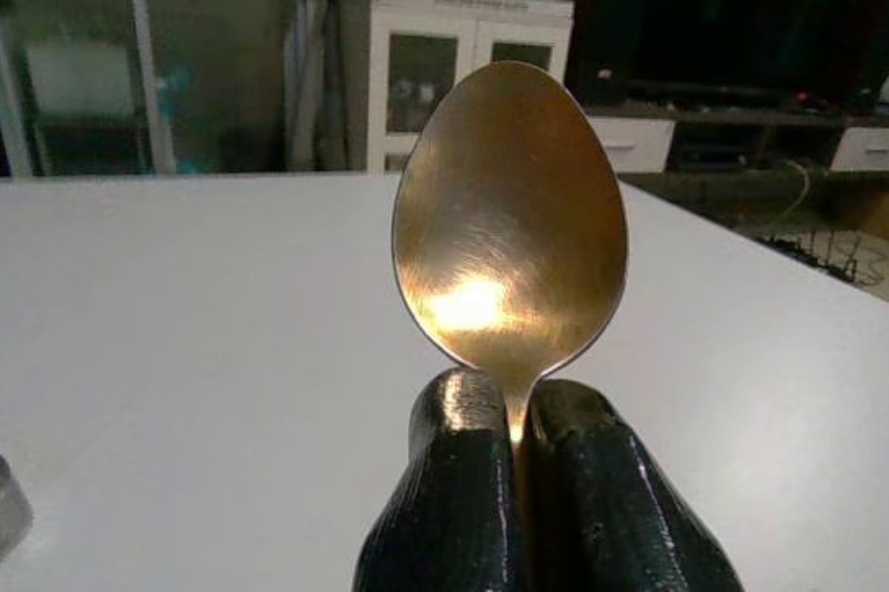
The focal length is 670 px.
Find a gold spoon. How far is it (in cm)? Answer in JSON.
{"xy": [508, 242], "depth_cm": 12.0}
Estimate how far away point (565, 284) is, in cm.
11.9
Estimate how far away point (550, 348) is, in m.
0.117
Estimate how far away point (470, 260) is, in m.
0.119
